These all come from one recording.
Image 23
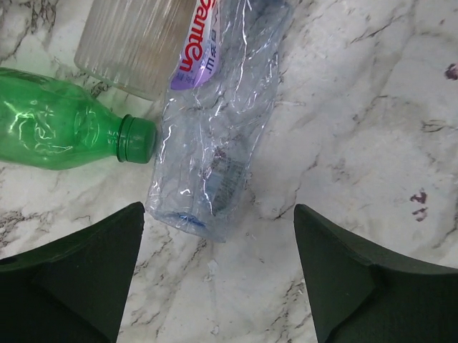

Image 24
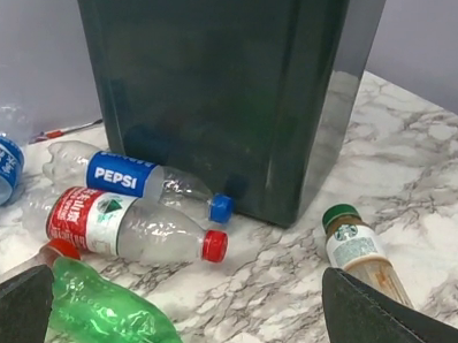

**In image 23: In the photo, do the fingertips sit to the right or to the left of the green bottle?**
right

